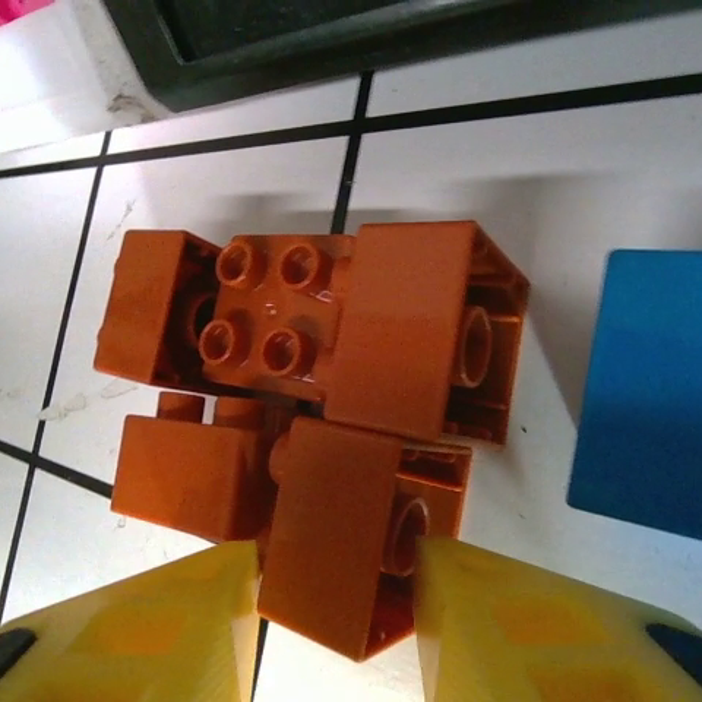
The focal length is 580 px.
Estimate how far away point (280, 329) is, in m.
0.105
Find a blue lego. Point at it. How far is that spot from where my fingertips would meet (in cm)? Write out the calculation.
Where the fingertips would meet: at (334, 570), depth ≈ 9.3 cm
Blue lego: at (683, 427), depth ≈ 6.3 cm
Forward = object depth - fingertip depth = 6.3 - 9.3 = -3.0 cm
Right of the fingertips ≈ 3.8 cm
Down from the fingertips ≈ -2.7 cm
Distance = √(forward² + right² + down²) = √((-3.0)² + 3.8² + (-2.7)²) = 5.5 cm
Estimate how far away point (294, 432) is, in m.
0.091
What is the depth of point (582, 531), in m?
0.094
